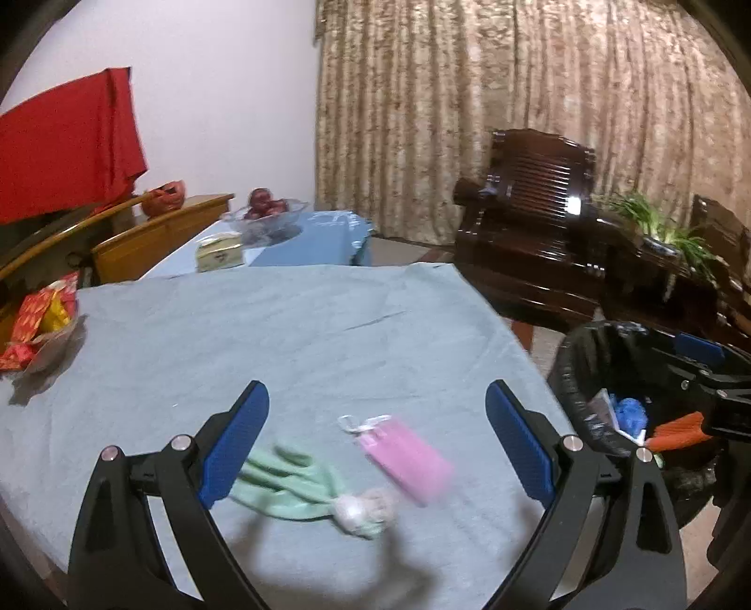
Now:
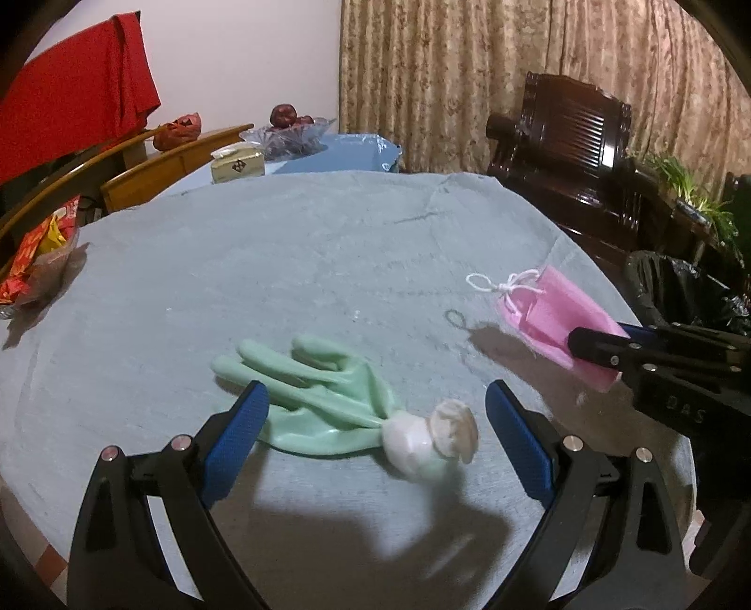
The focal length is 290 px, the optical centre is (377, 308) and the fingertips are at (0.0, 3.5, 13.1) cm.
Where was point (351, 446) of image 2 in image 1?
[315, 513]
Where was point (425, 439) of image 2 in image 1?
[360, 510]
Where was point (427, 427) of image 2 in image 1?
[361, 503]
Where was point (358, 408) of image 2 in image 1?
[318, 491]
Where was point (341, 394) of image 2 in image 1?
[307, 481]
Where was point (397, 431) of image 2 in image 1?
[342, 505]
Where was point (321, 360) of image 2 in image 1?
[293, 457]
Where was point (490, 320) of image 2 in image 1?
[422, 422]
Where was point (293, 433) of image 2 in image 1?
[278, 505]
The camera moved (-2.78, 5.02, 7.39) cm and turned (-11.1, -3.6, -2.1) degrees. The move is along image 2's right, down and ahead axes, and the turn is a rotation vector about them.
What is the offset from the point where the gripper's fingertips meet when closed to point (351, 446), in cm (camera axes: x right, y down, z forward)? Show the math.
In image 1: (315, 513)
Lens distortion: too large to triangulate
Depth ≈ 13.2 cm
Right of the camera ≈ -1.3 cm
Down from the camera ≈ 6.9 cm
From the fingertips = (right, down, depth) − fingertips = (-1.3, 6.9, 13.2) − (0.0, 3.5, 13.1) = (-1.3, 3.4, 0.1) cm
Is that point where the fingertips would close? no
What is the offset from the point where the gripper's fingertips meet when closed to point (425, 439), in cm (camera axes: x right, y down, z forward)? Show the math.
In image 1: (360, 510)
Lens distortion: too large to triangulate
Depth ≈ 12.2 cm
Right of the camera ≈ 2.2 cm
Down from the camera ≈ 6.0 cm
From the fingertips = (right, down, depth) − fingertips = (2.2, 6.0, 12.2) − (0.0, 3.5, 13.1) = (2.2, 2.5, -0.9) cm
Is that point where the fingertips would close? no
